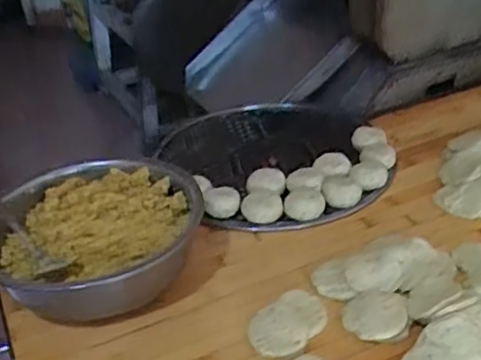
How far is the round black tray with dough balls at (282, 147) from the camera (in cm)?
85.3
